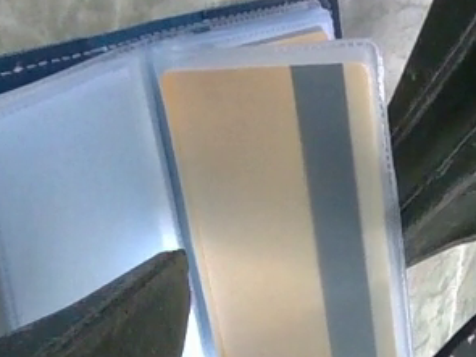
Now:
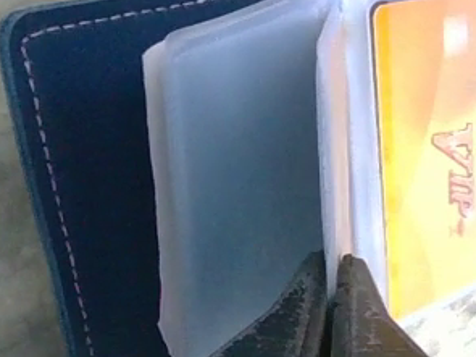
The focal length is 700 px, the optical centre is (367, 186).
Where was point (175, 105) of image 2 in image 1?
out of view
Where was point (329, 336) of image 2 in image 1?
on the gripper
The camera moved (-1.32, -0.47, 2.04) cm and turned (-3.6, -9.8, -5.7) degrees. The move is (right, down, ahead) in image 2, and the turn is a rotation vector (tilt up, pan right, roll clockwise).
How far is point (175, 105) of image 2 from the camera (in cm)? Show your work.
In image 1: out of view, so can't triangulate
Depth by eye ≈ 11.2 cm
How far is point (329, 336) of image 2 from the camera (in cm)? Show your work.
In image 1: it moves with the camera, so can't triangulate
Depth by eye ≈ 10.1 cm
